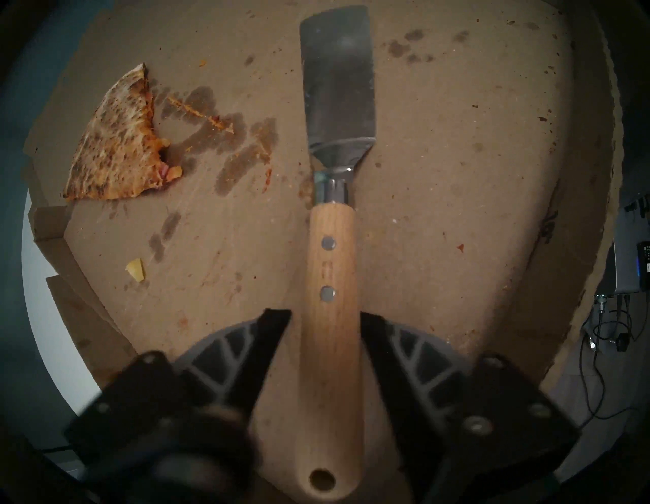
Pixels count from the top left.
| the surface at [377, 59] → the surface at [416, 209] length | 4 in |
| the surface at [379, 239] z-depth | 5 in |
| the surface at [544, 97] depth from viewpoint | 4 in |
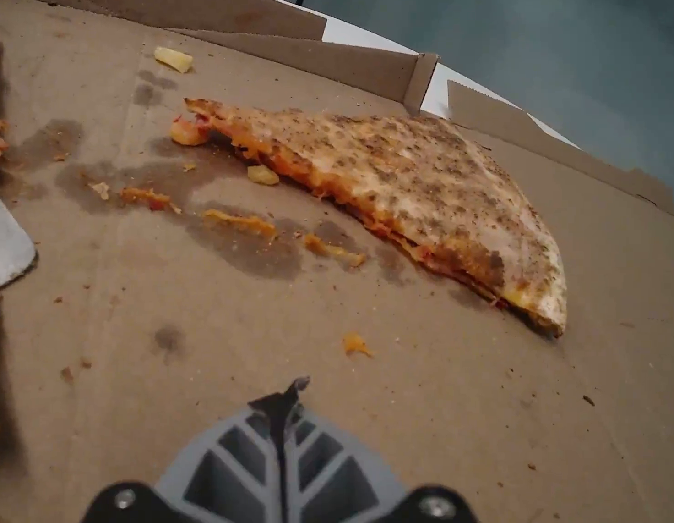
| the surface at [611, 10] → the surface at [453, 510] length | 31 in |
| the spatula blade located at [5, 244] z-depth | 5 in |
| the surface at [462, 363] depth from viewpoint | 7 in |
